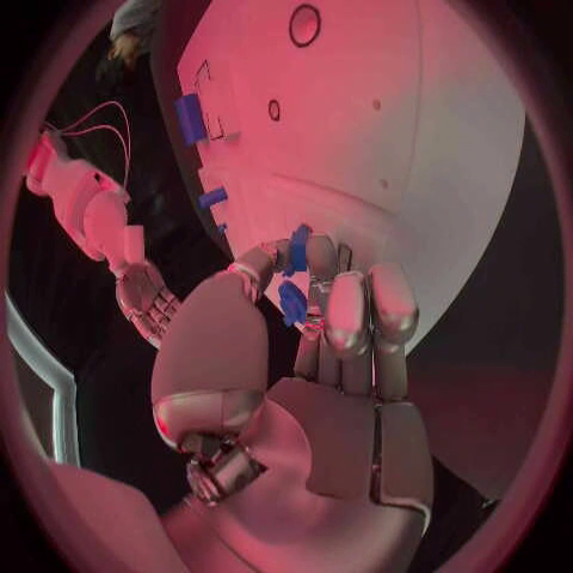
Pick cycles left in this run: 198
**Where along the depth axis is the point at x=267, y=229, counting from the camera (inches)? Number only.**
6.9

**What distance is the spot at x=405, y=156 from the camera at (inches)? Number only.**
2.2

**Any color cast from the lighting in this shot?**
Yes, strong pinkish-red

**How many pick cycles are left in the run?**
198 pick cycles

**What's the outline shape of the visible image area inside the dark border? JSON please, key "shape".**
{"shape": "round"}

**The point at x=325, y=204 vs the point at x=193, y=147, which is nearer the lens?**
point at x=325, y=204

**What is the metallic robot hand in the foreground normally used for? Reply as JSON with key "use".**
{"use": "gripping and handling objects"}

